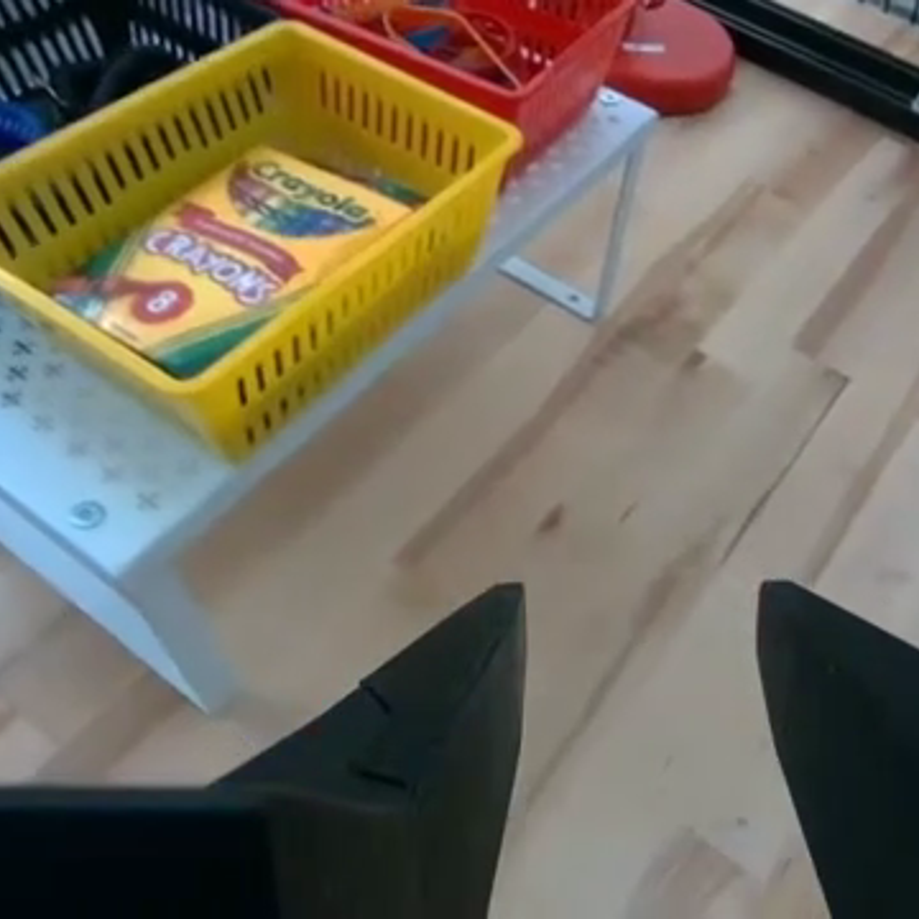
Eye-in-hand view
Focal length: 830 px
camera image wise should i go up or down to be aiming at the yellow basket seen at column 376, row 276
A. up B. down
A
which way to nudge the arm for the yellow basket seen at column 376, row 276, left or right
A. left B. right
A
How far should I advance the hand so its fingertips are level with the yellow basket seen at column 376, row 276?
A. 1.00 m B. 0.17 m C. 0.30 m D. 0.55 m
B
